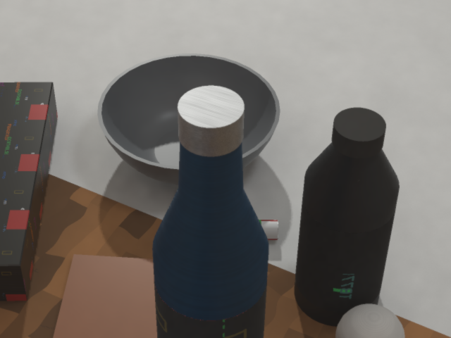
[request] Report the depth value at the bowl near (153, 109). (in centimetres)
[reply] 77.5 centimetres.
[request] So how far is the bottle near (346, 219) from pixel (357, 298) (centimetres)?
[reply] 7.4 centimetres.
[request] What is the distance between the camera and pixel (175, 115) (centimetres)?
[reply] 78.1 centimetres.
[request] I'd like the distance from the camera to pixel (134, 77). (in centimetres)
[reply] 76.4 centimetres.
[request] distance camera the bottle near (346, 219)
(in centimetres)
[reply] 56.8 centimetres.
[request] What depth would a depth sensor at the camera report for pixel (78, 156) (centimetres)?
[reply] 75.5 centimetres.
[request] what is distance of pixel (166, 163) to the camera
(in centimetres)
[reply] 74.4 centimetres.
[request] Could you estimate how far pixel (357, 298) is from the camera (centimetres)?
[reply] 61.9 centimetres.
